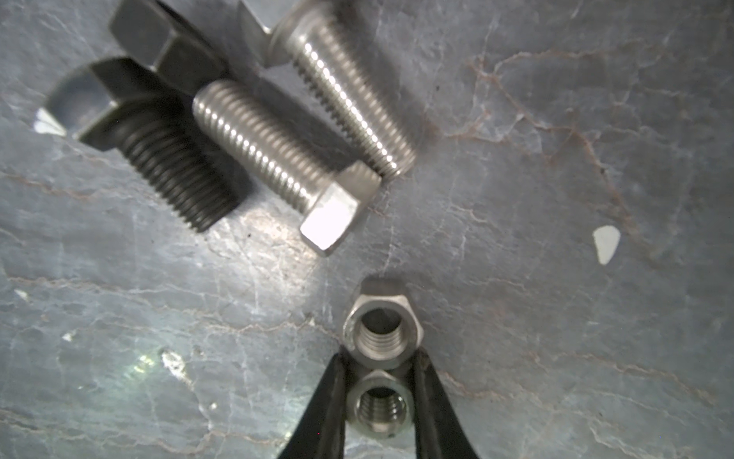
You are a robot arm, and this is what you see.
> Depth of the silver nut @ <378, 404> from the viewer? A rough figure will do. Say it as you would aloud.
Nine centimetres.
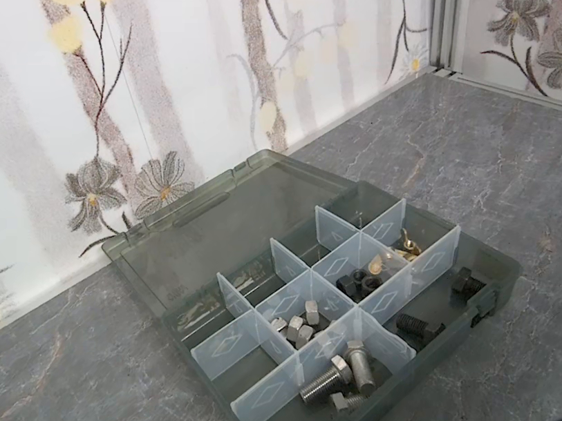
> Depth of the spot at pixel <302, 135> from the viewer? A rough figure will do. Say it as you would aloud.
Eighty centimetres.
